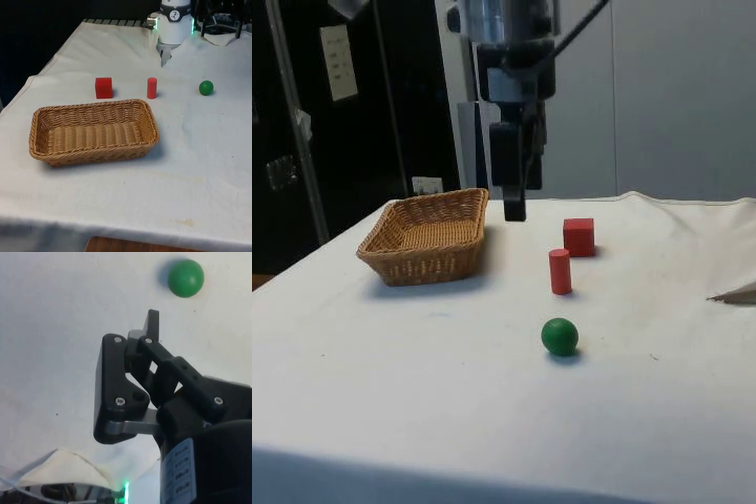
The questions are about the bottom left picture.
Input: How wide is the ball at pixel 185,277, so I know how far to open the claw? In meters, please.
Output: 0.04 m wide.
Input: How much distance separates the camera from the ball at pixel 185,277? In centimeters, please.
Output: Close to 38 cm.
